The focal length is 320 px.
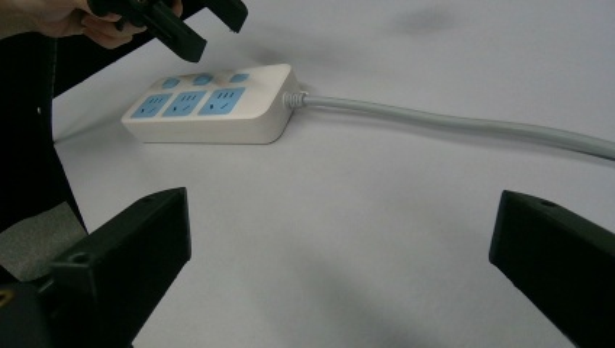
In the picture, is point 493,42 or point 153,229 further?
point 493,42

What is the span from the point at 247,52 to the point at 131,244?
0.345 meters

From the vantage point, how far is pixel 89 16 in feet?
0.896

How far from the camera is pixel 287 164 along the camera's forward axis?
23.2cm

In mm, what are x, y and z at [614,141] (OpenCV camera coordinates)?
(161, -17, 165)

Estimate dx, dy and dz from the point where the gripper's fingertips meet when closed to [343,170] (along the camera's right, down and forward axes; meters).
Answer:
(0.015, -0.009, 0.099)

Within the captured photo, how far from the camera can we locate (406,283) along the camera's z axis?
6.03 inches

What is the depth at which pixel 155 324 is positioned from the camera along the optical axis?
18.2cm

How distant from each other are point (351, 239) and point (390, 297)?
0.123ft

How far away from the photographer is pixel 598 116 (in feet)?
0.577

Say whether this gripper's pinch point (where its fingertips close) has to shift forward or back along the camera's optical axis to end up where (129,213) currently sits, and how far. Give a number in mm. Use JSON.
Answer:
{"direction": "back", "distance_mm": 34}

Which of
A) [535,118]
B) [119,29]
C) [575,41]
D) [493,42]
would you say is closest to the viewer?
[535,118]

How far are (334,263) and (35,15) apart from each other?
31.7cm

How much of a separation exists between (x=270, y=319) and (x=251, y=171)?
0.362 feet

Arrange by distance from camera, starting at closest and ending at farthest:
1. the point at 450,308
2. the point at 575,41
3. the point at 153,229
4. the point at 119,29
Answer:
1. the point at 153,229
2. the point at 450,308
3. the point at 575,41
4. the point at 119,29

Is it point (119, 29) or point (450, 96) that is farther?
point (119, 29)

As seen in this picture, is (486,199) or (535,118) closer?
(486,199)

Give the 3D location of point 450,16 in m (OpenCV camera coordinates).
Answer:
(0.131, -0.143, 0.286)

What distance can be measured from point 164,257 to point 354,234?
118mm

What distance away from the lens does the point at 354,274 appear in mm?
164

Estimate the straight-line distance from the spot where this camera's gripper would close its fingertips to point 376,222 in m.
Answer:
0.076

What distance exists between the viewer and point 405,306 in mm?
147

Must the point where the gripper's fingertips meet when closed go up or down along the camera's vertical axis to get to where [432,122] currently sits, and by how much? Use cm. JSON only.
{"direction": "up", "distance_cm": 4.1}

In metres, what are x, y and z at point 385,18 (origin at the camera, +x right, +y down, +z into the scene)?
(0.080, -0.159, 0.321)

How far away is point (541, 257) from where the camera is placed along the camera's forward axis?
73 mm

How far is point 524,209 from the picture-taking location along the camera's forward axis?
76 millimetres
